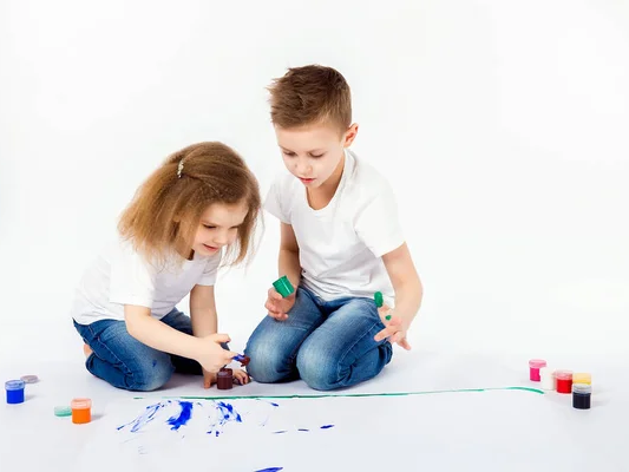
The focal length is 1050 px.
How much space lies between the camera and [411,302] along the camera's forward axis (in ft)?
9.10

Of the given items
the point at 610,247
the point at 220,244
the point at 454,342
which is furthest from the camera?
the point at 610,247

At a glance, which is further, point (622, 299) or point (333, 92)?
point (622, 299)

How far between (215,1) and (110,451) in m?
2.30

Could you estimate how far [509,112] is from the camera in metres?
4.12

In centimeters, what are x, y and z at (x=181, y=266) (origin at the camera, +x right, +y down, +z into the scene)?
(-34, 8, 270)

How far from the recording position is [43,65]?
4.10 metres

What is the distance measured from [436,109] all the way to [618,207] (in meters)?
0.79

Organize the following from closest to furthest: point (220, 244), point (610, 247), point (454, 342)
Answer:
point (220, 244) → point (454, 342) → point (610, 247)

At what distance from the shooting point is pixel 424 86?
4.11 m

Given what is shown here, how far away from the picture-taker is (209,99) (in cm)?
402

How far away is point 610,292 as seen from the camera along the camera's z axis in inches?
139

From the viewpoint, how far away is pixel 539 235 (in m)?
3.93

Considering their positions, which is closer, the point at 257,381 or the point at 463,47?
the point at 257,381

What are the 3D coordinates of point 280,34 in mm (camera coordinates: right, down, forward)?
(-132, -774, 4051)

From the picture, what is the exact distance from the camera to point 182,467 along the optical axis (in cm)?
213

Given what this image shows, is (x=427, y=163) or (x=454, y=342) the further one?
(x=427, y=163)

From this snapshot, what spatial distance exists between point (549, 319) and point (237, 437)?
4.55 ft

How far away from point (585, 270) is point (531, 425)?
144 centimetres

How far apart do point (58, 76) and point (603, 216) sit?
2.16 metres

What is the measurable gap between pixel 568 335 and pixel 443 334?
0.38 metres

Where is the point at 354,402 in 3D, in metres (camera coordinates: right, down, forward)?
(0.10, 0.41, 2.57)

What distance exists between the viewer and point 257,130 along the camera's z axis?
3.97 metres
